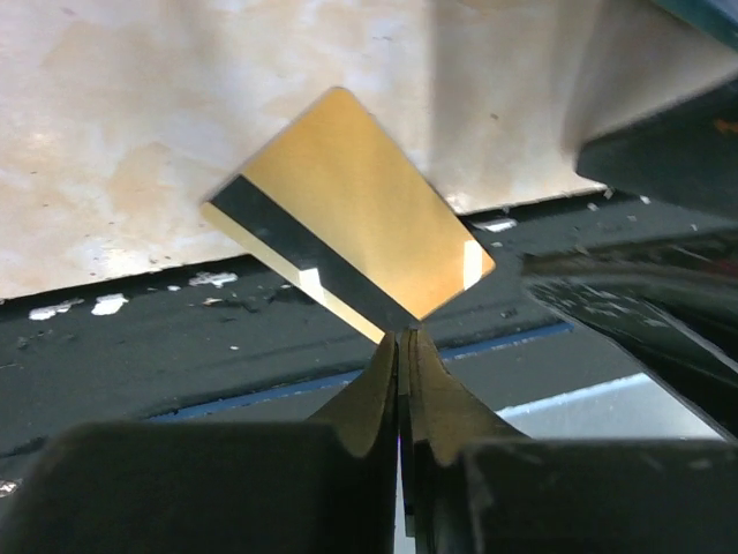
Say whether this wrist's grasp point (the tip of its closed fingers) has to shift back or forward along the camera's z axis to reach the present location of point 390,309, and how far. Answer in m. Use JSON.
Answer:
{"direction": "forward", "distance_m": 0.035}

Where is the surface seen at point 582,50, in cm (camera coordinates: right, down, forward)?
(5.8, -6.2, 13.1)

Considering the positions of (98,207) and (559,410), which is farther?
(559,410)

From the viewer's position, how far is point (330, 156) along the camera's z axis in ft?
0.454

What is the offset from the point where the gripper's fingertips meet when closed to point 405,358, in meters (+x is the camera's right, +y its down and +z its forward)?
(-0.003, 0.000, -0.028)

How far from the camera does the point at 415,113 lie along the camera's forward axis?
0.135 metres

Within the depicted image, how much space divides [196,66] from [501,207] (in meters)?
0.099

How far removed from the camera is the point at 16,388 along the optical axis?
6.83 inches

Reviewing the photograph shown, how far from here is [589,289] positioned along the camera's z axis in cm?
11.3

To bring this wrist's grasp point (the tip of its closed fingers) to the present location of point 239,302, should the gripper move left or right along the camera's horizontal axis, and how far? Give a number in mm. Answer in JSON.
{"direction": "left", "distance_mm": 54}

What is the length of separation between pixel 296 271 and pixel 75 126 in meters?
0.071

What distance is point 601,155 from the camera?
143mm

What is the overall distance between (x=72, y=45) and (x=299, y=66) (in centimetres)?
4.8

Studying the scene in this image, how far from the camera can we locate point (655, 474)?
1.20 inches

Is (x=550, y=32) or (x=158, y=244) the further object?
(x=158, y=244)

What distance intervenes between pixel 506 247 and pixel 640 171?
51 millimetres

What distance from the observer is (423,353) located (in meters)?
0.124

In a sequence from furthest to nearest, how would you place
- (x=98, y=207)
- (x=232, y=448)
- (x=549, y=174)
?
(x=549, y=174), (x=98, y=207), (x=232, y=448)

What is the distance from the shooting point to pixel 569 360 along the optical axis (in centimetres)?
22.5

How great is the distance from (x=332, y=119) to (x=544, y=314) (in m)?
0.124

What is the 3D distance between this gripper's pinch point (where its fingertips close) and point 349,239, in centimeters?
3.7

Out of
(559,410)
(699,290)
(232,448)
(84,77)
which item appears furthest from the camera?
(559,410)

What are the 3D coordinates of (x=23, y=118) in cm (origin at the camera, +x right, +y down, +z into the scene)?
(-7.8, -3.6, 11.9)

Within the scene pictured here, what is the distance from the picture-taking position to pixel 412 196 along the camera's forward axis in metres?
0.153

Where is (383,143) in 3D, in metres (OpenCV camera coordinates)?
(0.004, -0.037, 0.139)

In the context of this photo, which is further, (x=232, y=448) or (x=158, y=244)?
(x=158, y=244)

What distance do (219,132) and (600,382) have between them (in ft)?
0.700
